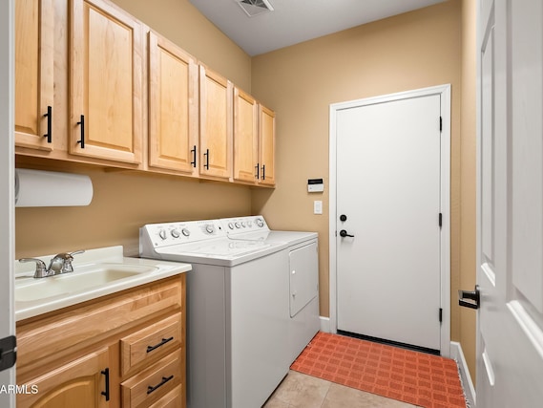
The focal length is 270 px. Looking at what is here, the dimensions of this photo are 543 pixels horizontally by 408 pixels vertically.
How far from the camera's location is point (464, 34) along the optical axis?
199 centimetres

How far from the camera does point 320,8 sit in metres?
2.29

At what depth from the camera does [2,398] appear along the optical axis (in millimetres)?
498

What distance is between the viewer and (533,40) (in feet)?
1.24

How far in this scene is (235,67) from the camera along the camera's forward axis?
2813 millimetres

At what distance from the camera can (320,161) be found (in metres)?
2.69

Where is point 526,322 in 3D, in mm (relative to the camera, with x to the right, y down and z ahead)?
(401, 186, 426)

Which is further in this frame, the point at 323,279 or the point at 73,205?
the point at 323,279

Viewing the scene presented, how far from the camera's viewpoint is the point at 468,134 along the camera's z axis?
5.85ft

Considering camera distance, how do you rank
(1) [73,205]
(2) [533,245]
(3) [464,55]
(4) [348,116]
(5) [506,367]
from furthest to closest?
(4) [348,116] > (3) [464,55] > (1) [73,205] > (5) [506,367] > (2) [533,245]

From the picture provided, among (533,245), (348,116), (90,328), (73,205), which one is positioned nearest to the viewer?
(533,245)

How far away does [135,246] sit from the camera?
182 cm

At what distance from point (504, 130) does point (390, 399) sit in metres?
1.81

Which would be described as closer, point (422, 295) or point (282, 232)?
point (422, 295)

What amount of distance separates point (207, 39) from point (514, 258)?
269 cm

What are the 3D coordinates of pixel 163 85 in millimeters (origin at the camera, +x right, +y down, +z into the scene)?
(-630, -693, 1615)

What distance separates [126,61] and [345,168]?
1884mm

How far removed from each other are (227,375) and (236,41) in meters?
2.86

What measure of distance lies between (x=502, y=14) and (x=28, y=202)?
5.52ft

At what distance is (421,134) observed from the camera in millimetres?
2275

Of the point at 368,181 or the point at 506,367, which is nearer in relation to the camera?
the point at 506,367

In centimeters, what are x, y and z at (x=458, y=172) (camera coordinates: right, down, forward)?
(148, -25, 215)

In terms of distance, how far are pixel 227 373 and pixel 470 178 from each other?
1.74 m
